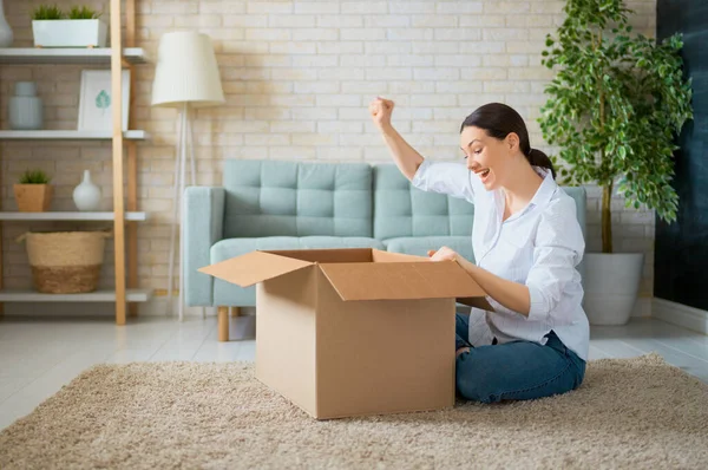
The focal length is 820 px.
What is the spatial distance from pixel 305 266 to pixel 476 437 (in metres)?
0.56

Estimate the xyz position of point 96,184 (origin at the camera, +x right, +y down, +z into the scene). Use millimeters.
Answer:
(-1359, -264, 4301)

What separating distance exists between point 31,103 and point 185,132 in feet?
2.49

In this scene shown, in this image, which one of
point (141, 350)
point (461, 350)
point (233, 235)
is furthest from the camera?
point (233, 235)

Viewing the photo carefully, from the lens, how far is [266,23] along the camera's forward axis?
427cm

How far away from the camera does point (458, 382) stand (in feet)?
7.00

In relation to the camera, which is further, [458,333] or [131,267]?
[131,267]

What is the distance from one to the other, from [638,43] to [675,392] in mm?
2240

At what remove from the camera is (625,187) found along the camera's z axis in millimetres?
3885

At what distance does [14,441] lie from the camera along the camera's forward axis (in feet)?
6.04

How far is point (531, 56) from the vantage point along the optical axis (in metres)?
4.32

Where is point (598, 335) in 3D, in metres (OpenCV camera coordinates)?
(1.10, 0.45, 3.65)

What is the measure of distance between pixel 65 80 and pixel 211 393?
2.54 m

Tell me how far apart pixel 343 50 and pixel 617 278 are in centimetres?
181

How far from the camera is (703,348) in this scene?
331 cm

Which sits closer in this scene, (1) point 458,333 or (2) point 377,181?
(1) point 458,333

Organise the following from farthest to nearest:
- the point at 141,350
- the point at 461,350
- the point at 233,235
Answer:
1. the point at 233,235
2. the point at 141,350
3. the point at 461,350

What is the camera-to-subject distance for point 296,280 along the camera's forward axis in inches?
79.9

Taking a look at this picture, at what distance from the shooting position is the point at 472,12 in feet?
14.1

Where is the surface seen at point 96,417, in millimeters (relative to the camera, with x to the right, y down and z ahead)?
(-650, 460, 2057)

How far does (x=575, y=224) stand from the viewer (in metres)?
2.17

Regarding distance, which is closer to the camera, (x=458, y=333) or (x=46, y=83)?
(x=458, y=333)

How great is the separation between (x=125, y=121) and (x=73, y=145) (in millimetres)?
383
